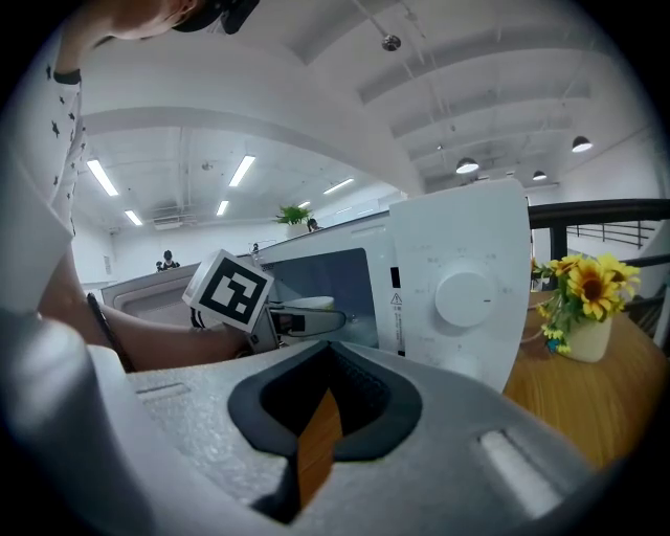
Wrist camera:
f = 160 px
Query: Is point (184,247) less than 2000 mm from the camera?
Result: no
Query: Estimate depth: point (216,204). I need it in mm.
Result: 4605 mm
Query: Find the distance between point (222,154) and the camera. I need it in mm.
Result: 2679 mm
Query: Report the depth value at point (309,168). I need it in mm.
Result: 4127 mm
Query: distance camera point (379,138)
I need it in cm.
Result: 266.5 cm
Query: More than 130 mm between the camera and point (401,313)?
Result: yes
